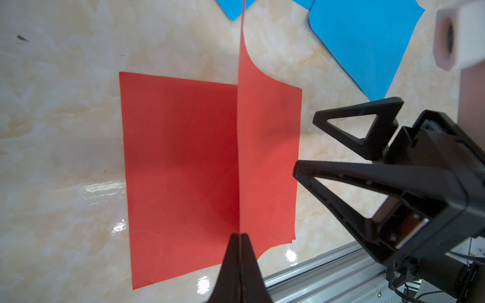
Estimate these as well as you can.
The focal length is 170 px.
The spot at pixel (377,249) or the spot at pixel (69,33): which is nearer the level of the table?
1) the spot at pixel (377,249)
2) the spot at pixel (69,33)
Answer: 2) the spot at pixel (69,33)
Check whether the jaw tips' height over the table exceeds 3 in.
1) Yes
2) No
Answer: 1) Yes
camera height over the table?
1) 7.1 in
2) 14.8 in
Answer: 1) 7.1 in
